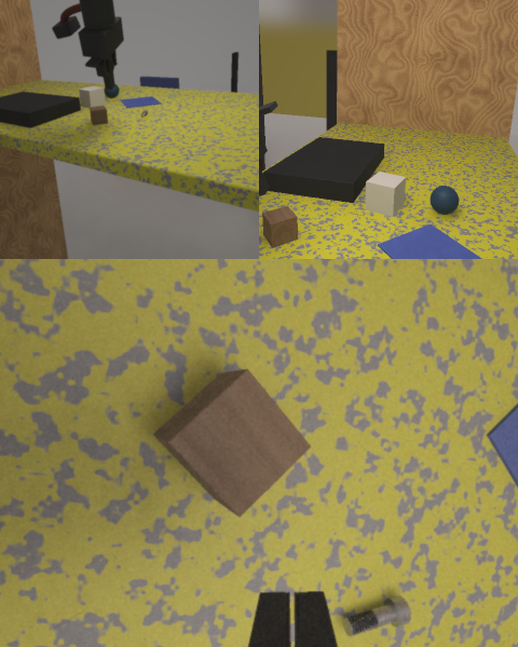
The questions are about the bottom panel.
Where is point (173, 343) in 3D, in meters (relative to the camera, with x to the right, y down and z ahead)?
(-0.029, -0.037, 0.185)

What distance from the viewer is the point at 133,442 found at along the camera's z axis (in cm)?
18.4

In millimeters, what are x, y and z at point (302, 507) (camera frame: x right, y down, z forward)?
(17, 21, 207)

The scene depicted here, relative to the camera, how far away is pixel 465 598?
9.40 inches

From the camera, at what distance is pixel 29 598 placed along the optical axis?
0.585 ft

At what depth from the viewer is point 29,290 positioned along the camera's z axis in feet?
0.557

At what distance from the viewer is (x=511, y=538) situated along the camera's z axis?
0.802ft

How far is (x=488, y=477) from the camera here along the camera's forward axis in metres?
0.236

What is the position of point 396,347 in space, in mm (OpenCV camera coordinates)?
(56, -43, 214)

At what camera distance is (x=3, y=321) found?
168 millimetres

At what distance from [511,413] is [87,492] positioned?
18.1cm

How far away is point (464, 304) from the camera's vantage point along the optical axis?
0.222 meters

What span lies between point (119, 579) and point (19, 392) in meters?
0.070

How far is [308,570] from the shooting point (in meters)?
0.211
